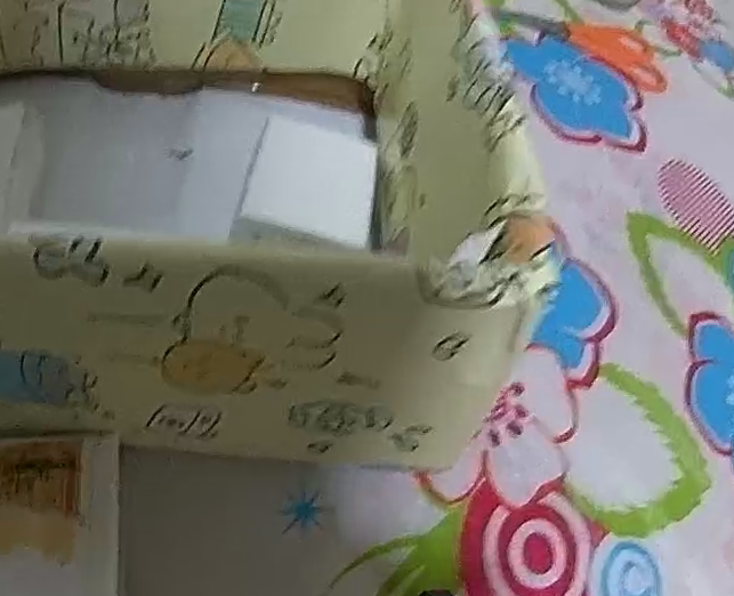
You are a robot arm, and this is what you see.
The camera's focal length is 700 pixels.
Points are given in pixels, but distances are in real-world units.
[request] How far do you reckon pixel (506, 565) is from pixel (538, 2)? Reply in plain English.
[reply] Pixel (506, 565) and pixel (538, 2) are 313 mm apart.
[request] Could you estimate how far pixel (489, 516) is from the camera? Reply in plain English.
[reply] The distance from the camera to pixel (489, 516) is 206 mm.
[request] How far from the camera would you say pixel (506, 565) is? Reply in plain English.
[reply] Relative to the camera, pixel (506, 565) sits at a depth of 199 mm.
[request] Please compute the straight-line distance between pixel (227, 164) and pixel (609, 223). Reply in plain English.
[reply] In the real scene, pixel (227, 164) and pixel (609, 223) are separated by 159 mm, point to point.
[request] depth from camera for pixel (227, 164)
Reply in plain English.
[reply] From the viewpoint of this photo, pixel (227, 164) is 244 mm away.
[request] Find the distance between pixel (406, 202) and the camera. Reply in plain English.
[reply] The z-distance from the camera to pixel (406, 202) is 203 mm.
